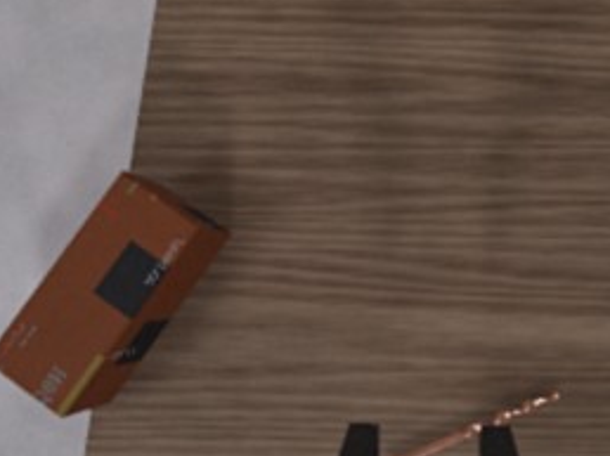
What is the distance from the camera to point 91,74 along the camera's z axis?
250mm

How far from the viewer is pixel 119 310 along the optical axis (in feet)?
0.68

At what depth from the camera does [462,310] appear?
8.48 inches

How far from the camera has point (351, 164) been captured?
0.748ft

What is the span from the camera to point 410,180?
0.732ft

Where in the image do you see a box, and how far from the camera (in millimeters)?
(107, 296), 210 millimeters

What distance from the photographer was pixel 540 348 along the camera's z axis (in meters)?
0.21

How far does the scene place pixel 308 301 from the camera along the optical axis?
227 millimetres
